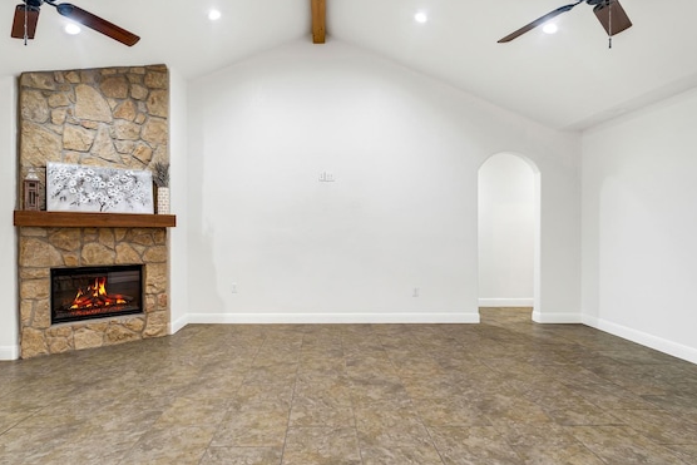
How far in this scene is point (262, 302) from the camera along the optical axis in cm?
470

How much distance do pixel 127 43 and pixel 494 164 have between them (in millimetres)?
5303

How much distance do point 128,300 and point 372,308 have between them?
9.84ft

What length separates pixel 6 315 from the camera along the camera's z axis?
3.26 metres

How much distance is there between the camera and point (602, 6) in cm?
241

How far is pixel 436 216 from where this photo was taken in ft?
16.0

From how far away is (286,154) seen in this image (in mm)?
4787

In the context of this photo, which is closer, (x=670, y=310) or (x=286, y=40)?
(x=670, y=310)

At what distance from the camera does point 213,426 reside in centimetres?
215

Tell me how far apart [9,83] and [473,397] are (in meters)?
4.98

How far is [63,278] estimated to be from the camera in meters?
3.61

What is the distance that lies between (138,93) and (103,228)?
1.59m

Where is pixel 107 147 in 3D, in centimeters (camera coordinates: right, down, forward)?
(-263, -92, 380)

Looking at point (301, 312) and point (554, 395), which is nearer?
point (554, 395)

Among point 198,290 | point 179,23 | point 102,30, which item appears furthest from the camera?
point 198,290

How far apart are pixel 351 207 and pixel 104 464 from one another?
367 cm

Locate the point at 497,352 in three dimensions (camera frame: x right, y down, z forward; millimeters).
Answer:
(1503, 1230, 3675)

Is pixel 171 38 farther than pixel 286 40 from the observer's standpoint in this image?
No

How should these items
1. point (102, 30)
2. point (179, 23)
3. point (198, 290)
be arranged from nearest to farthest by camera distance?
point (102, 30)
point (179, 23)
point (198, 290)

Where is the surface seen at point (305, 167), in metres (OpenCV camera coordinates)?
(-0.59, -0.87, 4.80)

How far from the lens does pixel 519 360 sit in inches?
137

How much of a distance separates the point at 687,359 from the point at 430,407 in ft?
9.31

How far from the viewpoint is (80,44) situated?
11.0 ft
